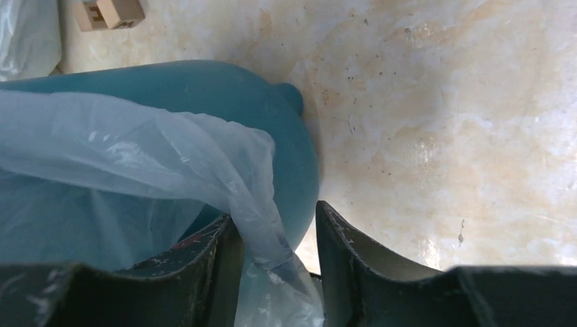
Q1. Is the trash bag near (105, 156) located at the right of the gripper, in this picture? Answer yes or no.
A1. no

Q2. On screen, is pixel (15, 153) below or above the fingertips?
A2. above

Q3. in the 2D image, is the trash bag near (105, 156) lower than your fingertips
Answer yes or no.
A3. no

